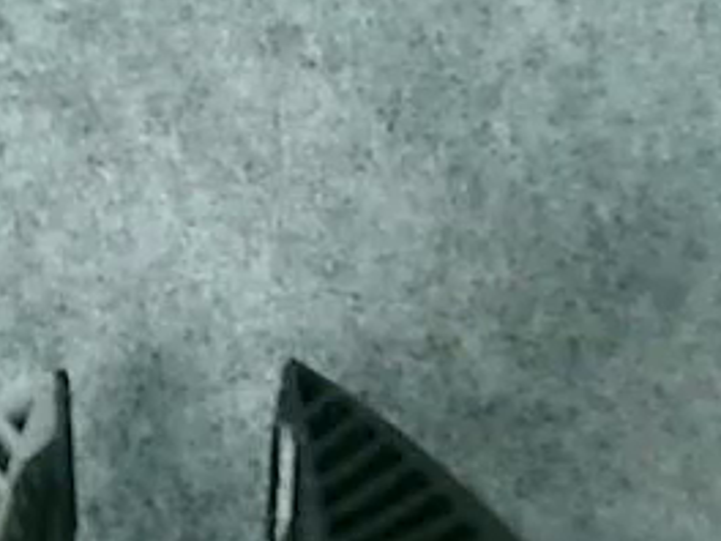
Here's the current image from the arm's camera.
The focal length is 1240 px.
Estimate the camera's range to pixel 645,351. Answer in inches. approximately 6.2 inches
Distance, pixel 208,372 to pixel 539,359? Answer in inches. approximately 1.6 inches
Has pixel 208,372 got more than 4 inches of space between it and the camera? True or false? true
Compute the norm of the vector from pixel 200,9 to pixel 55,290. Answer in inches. approximately 1.4 inches
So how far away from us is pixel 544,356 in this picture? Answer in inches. approximately 6.0 inches
